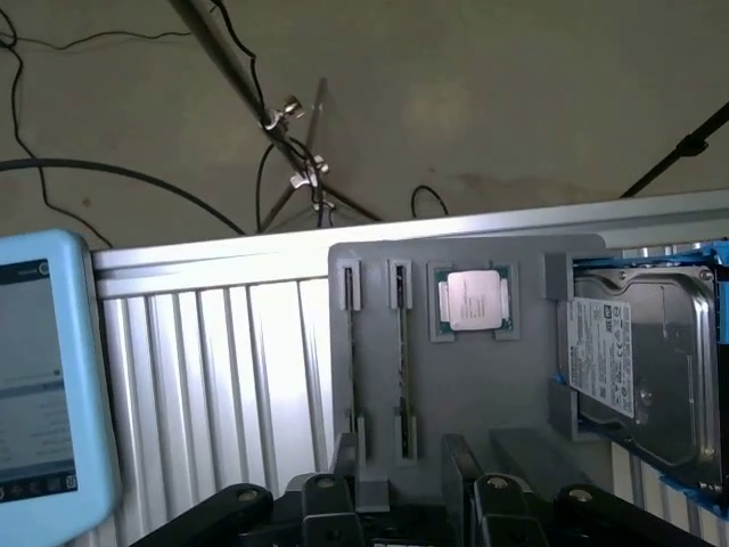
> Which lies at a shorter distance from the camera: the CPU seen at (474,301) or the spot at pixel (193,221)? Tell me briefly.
The CPU seen at (474,301) is in front.
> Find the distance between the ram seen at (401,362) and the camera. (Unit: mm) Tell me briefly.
Roughly 326 mm from the viewpoint.
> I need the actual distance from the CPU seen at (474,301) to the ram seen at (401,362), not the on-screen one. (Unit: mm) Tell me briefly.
My estimate is 69 mm.
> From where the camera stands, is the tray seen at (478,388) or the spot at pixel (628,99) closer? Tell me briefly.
The tray seen at (478,388) is nearer the lens.
